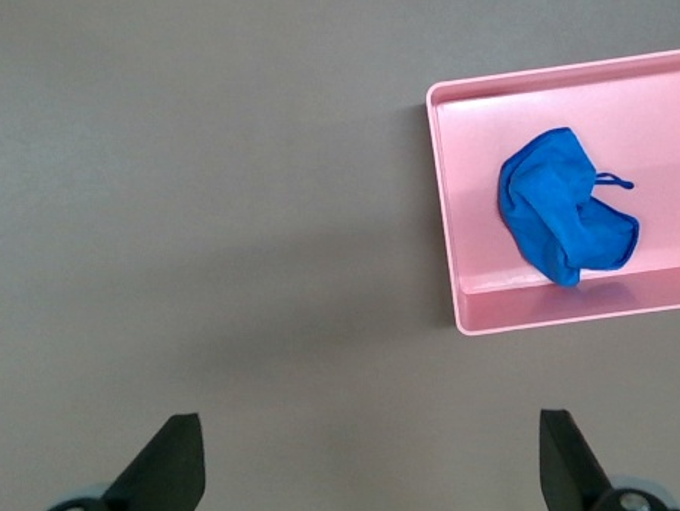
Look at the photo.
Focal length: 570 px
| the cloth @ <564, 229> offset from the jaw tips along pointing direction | 0.40 metres |
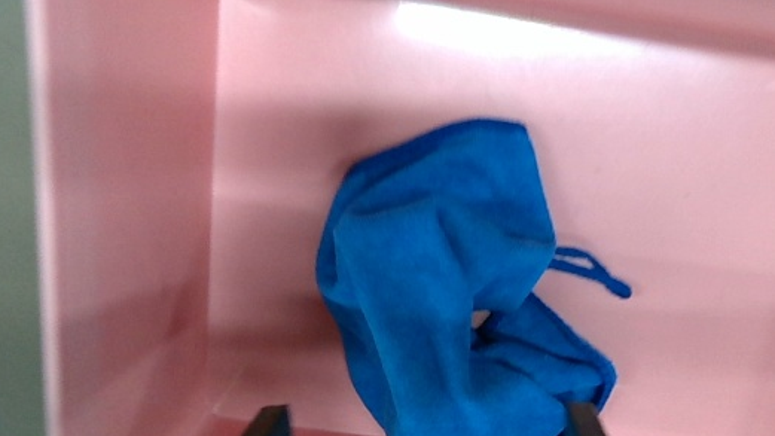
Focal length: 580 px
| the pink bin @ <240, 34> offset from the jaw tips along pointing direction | 0.10 metres |
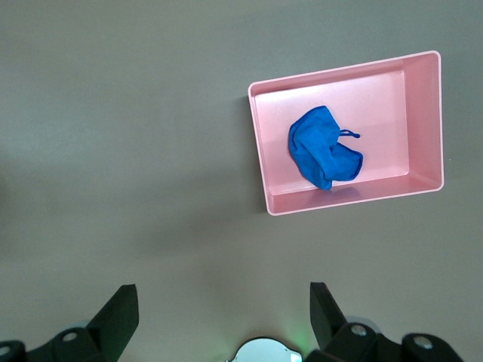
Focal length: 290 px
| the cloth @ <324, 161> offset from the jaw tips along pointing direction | 0.39 metres |
